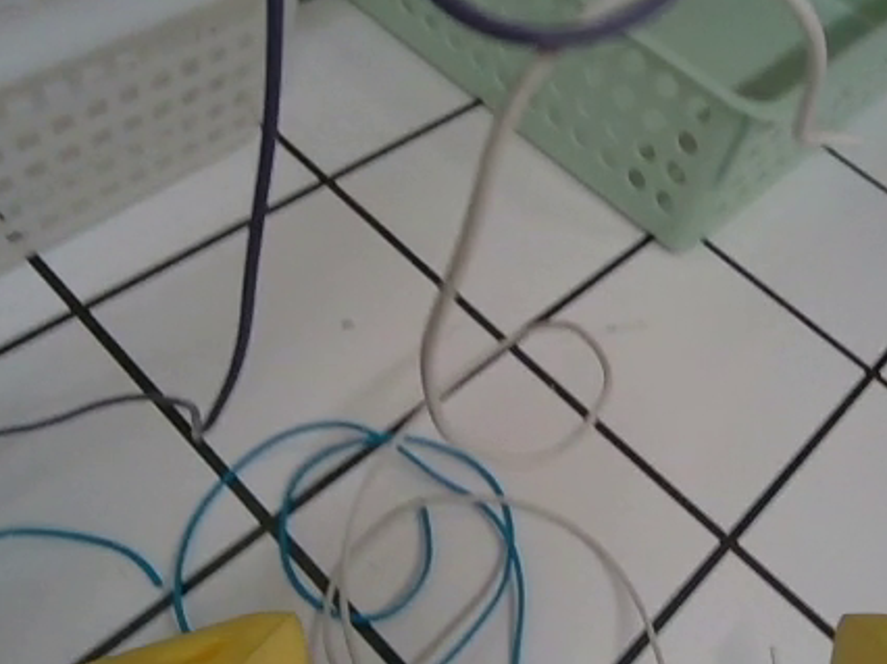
Suppose someone pokes the white basket at (84, 9) so it slides left in the picture; does it go toward the centre or away from the centre of the frame? away from the centre
To centre the white basket at (84, 9) by trimming the frame, which side should I trim, left or right? right
To slide the teal basket at (671, 117) toward the centre of the photo, which side of it should you push on, left or right? right
